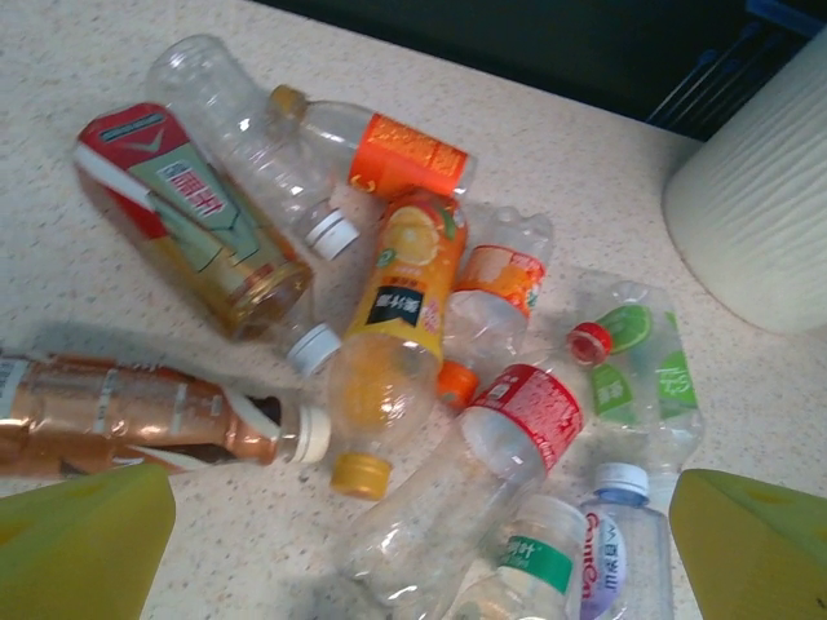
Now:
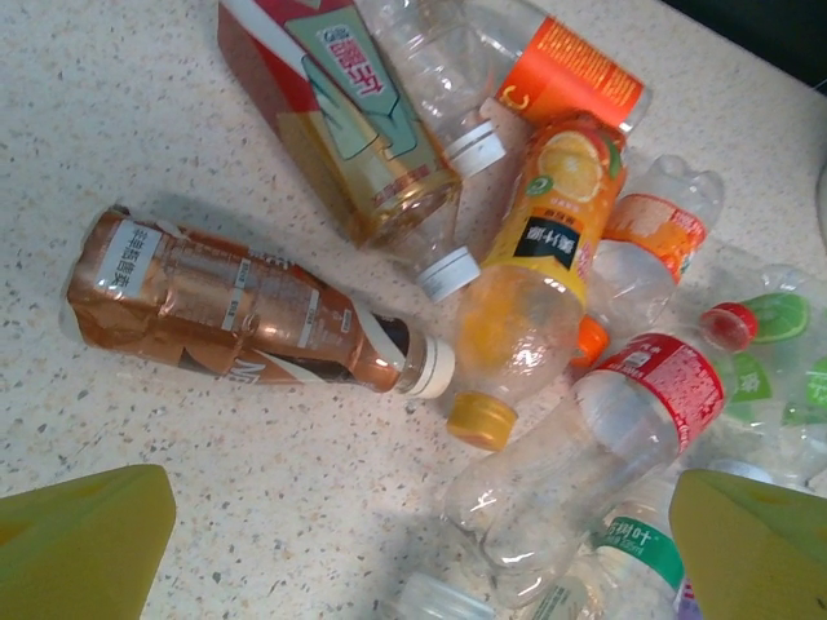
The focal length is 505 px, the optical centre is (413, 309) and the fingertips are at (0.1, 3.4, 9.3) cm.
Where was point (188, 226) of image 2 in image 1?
[63, 351]
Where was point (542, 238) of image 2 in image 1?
[388, 303]
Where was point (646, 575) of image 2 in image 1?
[538, 586]
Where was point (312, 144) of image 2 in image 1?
[171, 262]
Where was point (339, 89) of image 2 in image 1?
[183, 215]
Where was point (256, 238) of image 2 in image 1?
[138, 351]
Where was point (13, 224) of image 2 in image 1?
out of view
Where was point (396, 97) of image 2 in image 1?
[236, 211]
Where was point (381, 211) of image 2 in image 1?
[237, 308]
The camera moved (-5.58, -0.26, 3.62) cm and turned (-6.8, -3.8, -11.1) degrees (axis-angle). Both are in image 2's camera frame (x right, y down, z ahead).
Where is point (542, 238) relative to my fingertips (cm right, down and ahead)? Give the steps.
In image 1: (388, 303)
Lens distortion: small
With the camera's turn undone = (388, 303) rotated by (6.8, 3.8, 11.1) degrees = (429, 242)
Shift in x = 429 - 542 = -113 px
Pixels from centre = 429 - 413 = 16 px
Depth = (focal length · move right - pixels from centre · move ahead) / shift = (505 · (-5.58) - 16 · 3.62) / (-113) = (-2817.9 - 57.92) / (-113) = -2875.82 / (-113) = 25.4 cm
Right of the camera = (x - centre x) · depth / focal length = (542 - 413) · 25.4 / 505 = 6.5 cm
Down from the camera = (y - centre y) · depth / focal length = (238 - 309) · 25.4 / 505 = -3.6 cm
Offset = (right, down, depth) - fingertips = (6.5, -3.6, 25.4) - (0.1, 3.4, 9.3) = (6.4, -7.0, 16.1) cm
Between the fingers? no
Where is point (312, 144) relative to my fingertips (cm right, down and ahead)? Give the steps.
In image 1: (171, 262)
Lens distortion: small
With the camera's turn undone = (171, 262) rotated by (6.8, 3.8, 11.1) degrees = (225, 160)
Shift in x = 225 - 312 = -87 px
Pixels from centre = 225 - 413 = -188 px
Depth = (focal length · move right - pixels from centre · move ahead) / shift = (505 · (-5.58) - (-188) · 3.62) / (-87) = (-2817.9 - (-680.56)) / (-87) = -2137.34 / (-87) = 24.6 cm
Right of the camera = (x - centre x) · depth / focal length = (312 - 413) · 24.6 / 505 = -4.9 cm
Down from the camera = (y - centre y) · depth / focal length = (144 - 309) · 24.6 / 505 = -8.0 cm
Offset = (right, down, depth) - fingertips = (-4.9, -8.0, 24.6) - (0.1, 3.4, 9.3) = (-5.0, -11.4, 15.3) cm
Between the fingers? no
